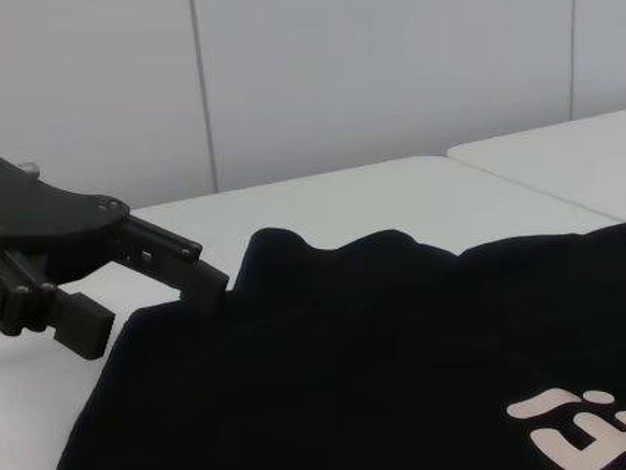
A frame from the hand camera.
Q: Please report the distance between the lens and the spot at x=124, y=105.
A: 778 millimetres
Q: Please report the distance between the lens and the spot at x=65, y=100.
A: 761 millimetres
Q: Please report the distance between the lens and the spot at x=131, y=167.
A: 796 millimetres
